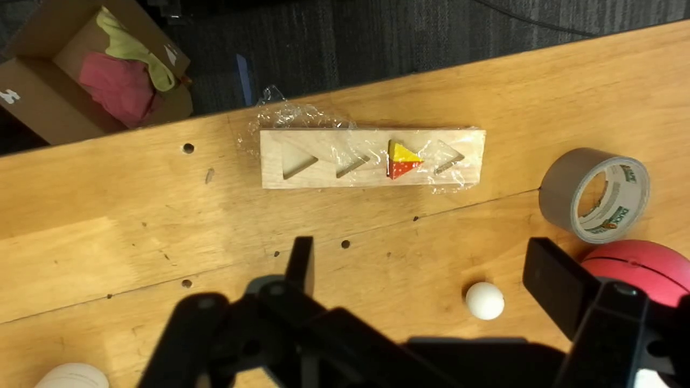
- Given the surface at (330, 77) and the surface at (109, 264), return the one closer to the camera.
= surface at (109, 264)
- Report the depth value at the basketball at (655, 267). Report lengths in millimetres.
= 385
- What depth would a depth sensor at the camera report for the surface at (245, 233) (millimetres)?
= 382
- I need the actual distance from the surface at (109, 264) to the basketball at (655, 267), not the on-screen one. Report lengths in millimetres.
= 521
